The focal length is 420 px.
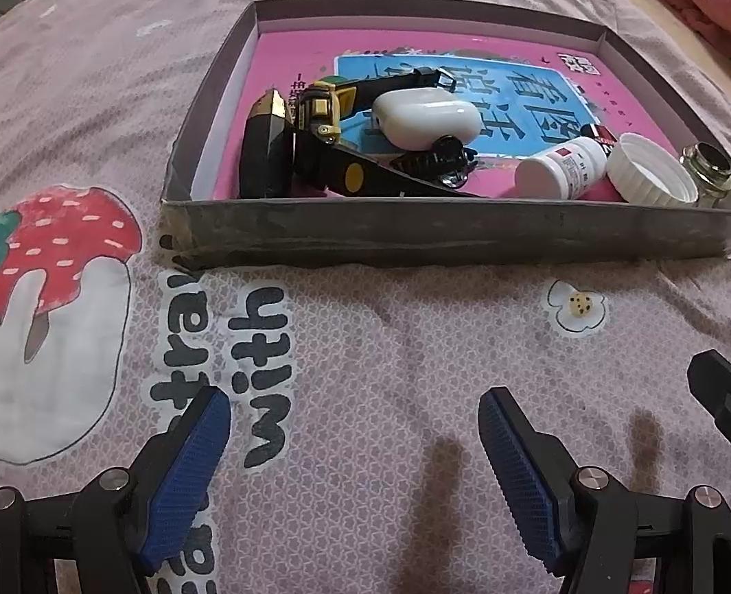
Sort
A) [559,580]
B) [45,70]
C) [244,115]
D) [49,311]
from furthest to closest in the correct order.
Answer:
1. [45,70]
2. [244,115]
3. [49,311]
4. [559,580]

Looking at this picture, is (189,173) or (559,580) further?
(189,173)

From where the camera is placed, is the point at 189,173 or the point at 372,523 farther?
the point at 189,173

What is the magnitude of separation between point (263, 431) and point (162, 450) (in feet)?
0.182

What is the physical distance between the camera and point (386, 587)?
116 mm

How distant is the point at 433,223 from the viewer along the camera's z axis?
0.503 ft

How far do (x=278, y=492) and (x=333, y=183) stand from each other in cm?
11.8

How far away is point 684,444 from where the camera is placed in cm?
13.3

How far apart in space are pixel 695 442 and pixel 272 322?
0.616 feet

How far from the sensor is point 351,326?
6.38 inches

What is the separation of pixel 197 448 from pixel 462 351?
104mm

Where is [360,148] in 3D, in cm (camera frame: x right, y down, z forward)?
(-0.3, -7.4, 20.1)

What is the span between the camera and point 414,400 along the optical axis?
0.148 m

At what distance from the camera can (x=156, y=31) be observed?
281 millimetres

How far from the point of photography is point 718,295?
176 mm

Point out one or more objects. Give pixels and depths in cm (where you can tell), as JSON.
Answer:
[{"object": "white lid", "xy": [649, 169], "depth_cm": 17.0}, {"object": "white pill bottle", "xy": [563, 167], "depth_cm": 16.2}, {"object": "small glass jar", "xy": [707, 164]}, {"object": "bedspread", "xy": [21, 250], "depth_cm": 15.9}, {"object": "black clip", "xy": [434, 161], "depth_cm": 17.3}, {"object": "shallow grey box", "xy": [461, 230], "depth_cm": 15.7}]

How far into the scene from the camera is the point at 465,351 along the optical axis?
0.524 feet

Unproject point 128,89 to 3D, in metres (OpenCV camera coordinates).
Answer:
(-0.159, -0.138, 0.227)
